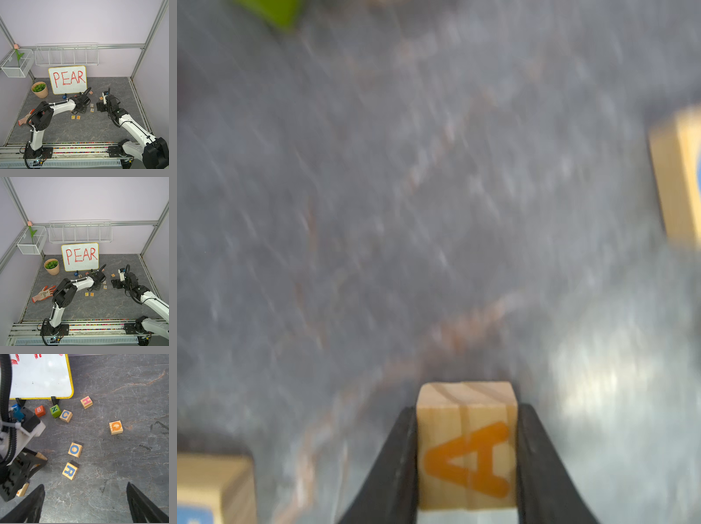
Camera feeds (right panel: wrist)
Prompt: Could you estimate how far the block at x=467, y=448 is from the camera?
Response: Maybe 0.083m.

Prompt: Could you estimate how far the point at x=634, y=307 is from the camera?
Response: Maybe 0.089m.

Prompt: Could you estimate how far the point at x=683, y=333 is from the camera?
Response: Maybe 0.088m.

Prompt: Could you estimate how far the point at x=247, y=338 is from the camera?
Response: Maybe 0.108m.

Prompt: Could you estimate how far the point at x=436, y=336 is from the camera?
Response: Maybe 0.099m.

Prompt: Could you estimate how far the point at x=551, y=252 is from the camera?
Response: Maybe 0.090m.

